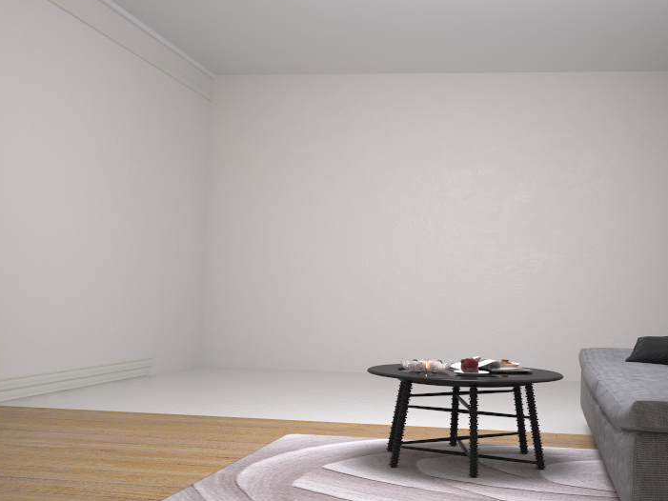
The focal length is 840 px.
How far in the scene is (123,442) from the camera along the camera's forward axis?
446 cm

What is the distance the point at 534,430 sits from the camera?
381 cm

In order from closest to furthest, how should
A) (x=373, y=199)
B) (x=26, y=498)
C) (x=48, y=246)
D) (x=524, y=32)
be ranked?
(x=26, y=498), (x=48, y=246), (x=524, y=32), (x=373, y=199)

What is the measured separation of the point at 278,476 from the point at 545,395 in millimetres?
4034

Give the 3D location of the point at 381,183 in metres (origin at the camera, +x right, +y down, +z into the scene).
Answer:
(0.51, -0.72, 9.07)

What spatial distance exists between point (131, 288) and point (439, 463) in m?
4.60

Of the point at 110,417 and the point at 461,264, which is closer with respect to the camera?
the point at 110,417

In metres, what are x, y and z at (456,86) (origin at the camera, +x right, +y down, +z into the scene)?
(1.31, -1.75, 8.94)

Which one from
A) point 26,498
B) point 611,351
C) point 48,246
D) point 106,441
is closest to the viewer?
point 26,498

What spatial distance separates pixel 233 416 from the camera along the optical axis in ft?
18.1

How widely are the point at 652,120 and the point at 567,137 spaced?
0.87 metres

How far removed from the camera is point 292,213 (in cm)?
928

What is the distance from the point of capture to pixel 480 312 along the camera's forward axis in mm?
8733

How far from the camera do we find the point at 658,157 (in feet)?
27.5

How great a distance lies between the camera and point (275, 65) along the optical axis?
9040 millimetres

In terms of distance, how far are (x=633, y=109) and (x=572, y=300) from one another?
6.80 ft

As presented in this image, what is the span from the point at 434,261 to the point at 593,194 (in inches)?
70.6

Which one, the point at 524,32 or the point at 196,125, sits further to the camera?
the point at 196,125

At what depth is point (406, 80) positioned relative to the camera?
9075mm

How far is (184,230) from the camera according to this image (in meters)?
8.93

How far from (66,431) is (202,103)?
207 inches

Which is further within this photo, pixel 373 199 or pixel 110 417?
pixel 373 199

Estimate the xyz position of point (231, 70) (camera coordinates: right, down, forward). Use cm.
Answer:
(-110, -194, 937)
